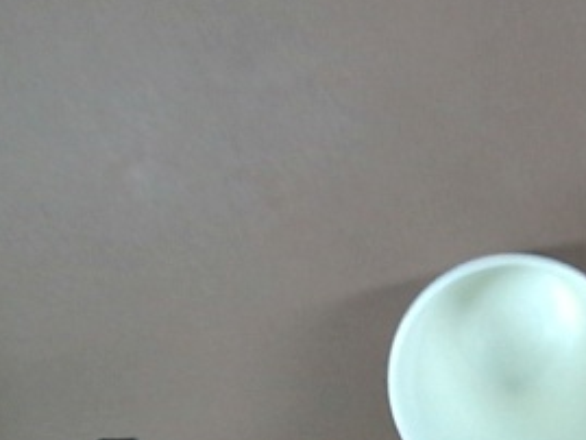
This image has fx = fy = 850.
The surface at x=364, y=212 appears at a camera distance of 33.8 cm.
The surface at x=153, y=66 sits 35.2 cm from the camera.
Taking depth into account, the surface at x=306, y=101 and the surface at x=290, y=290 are 7.6 cm apart.
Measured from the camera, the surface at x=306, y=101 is 33.9 cm away.
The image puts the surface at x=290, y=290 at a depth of 34.7 cm.
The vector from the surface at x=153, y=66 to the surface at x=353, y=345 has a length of 13.8 cm.
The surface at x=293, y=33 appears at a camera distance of 33.8 cm.
